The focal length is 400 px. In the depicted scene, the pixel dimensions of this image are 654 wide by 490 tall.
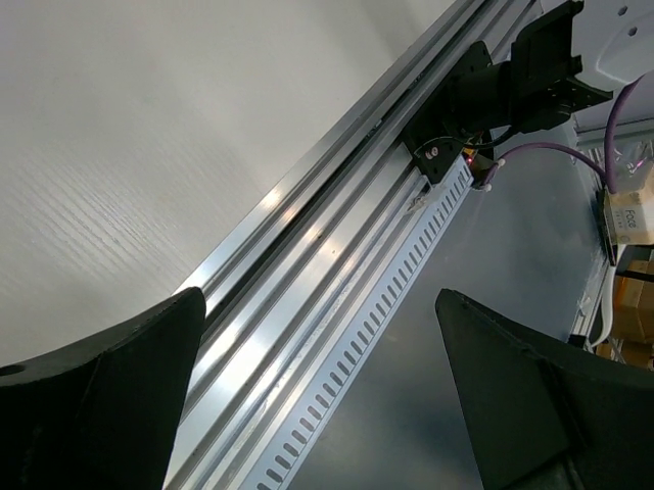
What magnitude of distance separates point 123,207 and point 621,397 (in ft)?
0.814

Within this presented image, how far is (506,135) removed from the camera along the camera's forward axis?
0.393 meters

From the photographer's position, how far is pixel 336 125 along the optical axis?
0.344 meters

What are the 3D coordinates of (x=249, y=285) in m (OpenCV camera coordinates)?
(-0.058, 0.027, 0.292)

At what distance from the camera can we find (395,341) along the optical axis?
1.272 ft

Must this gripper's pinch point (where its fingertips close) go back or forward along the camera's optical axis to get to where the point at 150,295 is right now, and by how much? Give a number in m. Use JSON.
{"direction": "forward", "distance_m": 0.097}

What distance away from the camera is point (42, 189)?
211mm

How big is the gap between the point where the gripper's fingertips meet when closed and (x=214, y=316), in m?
0.150

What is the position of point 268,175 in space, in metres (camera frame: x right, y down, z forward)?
(-0.045, -0.056, 0.301)

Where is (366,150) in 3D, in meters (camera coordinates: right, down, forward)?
(0.035, -0.091, 0.368)

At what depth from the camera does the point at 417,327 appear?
0.410 meters

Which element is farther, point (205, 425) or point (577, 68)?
point (577, 68)

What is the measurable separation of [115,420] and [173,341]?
0.109 feet

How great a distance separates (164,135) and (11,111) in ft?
0.250

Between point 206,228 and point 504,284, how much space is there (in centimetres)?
41.0

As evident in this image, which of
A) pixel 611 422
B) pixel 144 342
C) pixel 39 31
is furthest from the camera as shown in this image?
pixel 39 31

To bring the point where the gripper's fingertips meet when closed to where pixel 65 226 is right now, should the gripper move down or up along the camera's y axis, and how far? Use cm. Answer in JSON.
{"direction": "up", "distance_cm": 3.2}

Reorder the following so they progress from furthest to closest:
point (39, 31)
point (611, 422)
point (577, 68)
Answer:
point (577, 68), point (39, 31), point (611, 422)

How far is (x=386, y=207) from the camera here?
38.2 centimetres

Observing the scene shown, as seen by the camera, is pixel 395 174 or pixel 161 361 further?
pixel 395 174

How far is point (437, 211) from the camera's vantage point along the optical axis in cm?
43.2

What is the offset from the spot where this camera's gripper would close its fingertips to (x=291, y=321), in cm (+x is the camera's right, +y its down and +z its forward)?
(-2.7, 3.7, 16.3)

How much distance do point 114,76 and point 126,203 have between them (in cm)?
7.6

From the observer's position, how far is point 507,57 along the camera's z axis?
0.527m

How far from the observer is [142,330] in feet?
0.330

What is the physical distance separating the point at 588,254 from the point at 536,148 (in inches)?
10.61

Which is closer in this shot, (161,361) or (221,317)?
(161,361)
